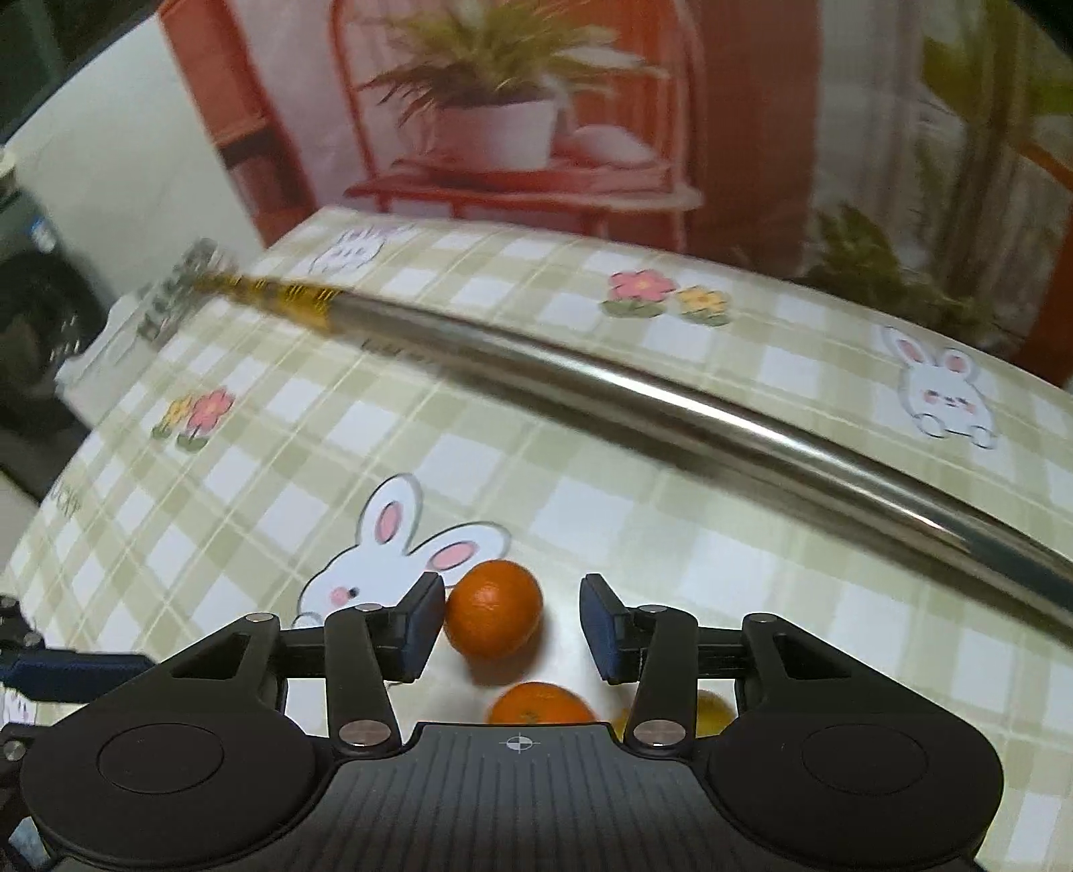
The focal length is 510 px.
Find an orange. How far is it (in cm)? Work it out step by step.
Location: (493, 618)
Edges: (494, 560), (494, 660)
Apparent span = 660 - 560 = 100 px
Physical span ≈ 3.1 cm
Depth = focal length · physical span / apparent span = 510 · 3.1 / 100 = 15.8 cm
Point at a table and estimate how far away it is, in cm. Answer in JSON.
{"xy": [604, 437], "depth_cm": 23.2}
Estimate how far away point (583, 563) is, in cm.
19.9
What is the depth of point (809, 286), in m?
0.441
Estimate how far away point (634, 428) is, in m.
0.219
